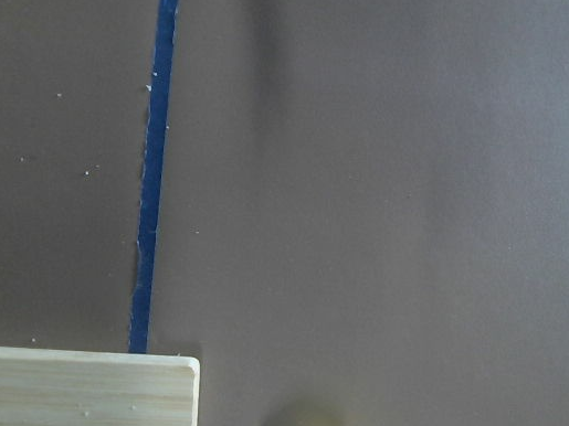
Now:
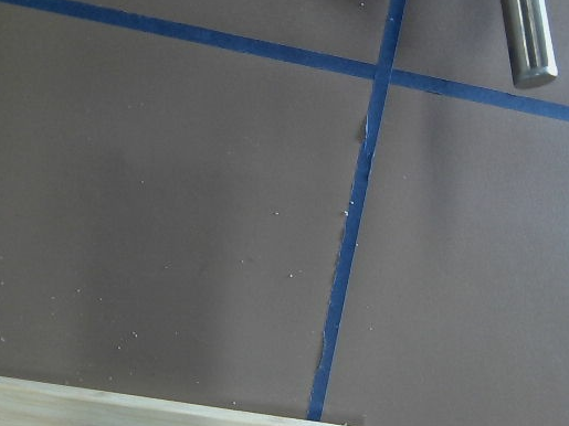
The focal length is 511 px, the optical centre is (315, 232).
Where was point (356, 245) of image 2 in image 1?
[167, 128]
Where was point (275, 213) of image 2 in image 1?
[58, 95]
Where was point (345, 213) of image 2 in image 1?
[148, 88]
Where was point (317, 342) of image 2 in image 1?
[131, 255]
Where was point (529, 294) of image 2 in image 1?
[393, 174]
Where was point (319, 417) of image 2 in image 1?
[145, 349]
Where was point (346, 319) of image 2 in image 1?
[165, 223]
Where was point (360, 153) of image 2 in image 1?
[160, 10]
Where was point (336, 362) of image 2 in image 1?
[158, 278]
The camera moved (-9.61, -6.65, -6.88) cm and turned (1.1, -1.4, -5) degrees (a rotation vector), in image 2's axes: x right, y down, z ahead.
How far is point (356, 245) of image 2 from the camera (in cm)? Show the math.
In image 1: (167, 128)
Lens distortion: small
With the camera's turn undone = (167, 128) rotated by (-1.1, 1.4, 5) degrees = (190, 127)
Shift in x = 190 - 356 = -166 px
Pixels from centre = 190 - 315 = -125 px
Depth = (focal length * move right - pixels from centre * move ahead) / shift = (511 * (-9.61) - (-125) * (-6.88)) / (-166) = (-4910.71 - 860) / (-166) = -5770.71 / (-166) = 34.8 cm
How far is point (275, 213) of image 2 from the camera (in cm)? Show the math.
In image 1: (58, 95)
Lens distortion: small
With the camera's turn undone = (58, 95) rotated by (-1.1, 1.4, 5) degrees = (87, 86)
Shift in x = 87 - 275 = -188 px
Pixels from centre = 87 - 315 = -228 px
Depth = (focal length * move right - pixels from centre * move ahead) / shift = (511 * (-9.61) - (-228) * (-6.88)) / (-188) = (-4910.71 - 1568.64) / (-188) = -6479.35 / (-188) = 34.5 cm
